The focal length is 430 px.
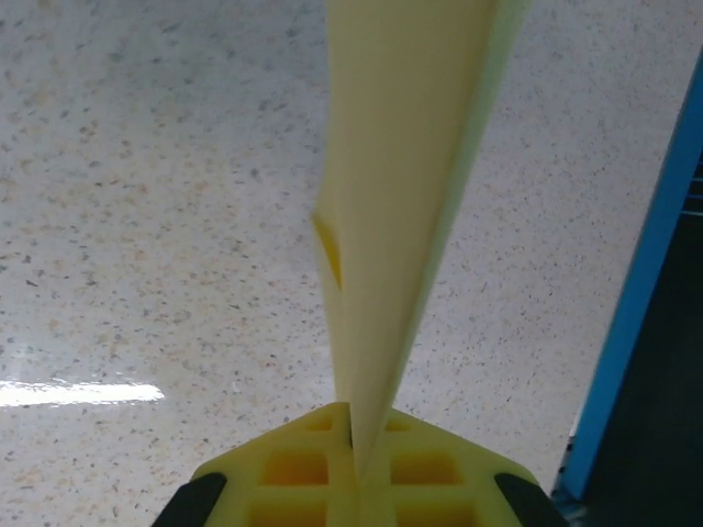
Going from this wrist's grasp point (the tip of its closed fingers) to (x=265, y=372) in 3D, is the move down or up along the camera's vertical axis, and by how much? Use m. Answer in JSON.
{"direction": "down", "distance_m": 0.024}

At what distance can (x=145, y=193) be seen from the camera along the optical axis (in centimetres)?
18.8

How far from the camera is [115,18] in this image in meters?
0.167

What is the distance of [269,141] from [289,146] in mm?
11

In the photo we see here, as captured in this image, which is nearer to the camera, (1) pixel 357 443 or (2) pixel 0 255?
(1) pixel 357 443

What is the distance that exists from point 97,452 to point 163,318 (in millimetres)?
71

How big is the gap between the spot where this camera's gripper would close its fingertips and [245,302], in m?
0.144

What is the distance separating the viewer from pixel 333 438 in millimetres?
73

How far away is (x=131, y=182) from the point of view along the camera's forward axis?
18.3 centimetres

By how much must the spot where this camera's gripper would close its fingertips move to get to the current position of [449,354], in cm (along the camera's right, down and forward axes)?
(7.0, 2.9, 22.5)

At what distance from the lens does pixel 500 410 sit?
0.373m

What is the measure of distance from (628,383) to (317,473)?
0.546 meters

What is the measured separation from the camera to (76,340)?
187 millimetres

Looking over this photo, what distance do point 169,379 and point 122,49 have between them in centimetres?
14.9

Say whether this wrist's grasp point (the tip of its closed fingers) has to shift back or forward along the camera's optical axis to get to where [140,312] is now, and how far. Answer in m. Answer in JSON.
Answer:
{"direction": "forward", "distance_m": 0.105}

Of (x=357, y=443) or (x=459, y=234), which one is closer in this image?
(x=357, y=443)

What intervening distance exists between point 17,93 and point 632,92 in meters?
0.420

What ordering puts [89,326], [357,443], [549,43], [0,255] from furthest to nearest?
1. [549,43]
2. [89,326]
3. [0,255]
4. [357,443]

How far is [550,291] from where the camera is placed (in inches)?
14.46

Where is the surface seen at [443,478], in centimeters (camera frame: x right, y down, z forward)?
(1.5, 3.4, 7.0)

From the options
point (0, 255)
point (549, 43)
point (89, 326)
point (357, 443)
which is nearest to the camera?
point (357, 443)

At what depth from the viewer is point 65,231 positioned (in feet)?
0.575

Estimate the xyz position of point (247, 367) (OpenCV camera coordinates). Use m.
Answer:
(-0.058, 0.054, 0.235)

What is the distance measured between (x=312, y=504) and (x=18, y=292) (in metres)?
0.175

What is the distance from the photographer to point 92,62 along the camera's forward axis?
166 millimetres

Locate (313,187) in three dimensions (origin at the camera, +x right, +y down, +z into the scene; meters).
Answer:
(-0.021, -0.043, 0.228)

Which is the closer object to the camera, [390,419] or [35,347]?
[390,419]
